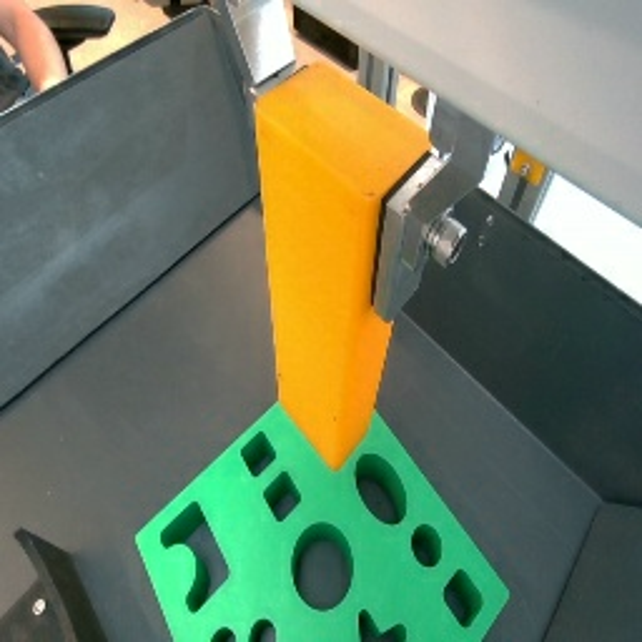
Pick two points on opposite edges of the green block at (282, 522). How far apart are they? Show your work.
Physical size ≈ 27.3 cm
Opposite edges: (149, 522), (457, 522)
Size in the image = 457 - 149 = 308 px
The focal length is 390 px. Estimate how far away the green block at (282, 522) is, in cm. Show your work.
Distance = focal length · physical size / size in the image = 390 · 27.3 / 308 = 34.6 cm
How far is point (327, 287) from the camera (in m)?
0.14
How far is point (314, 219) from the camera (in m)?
0.12
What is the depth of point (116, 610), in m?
0.36
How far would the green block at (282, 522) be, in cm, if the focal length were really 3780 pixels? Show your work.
Distance = focal length · physical size / size in the image = 3780 · 27.3 / 308 = 335.0 cm
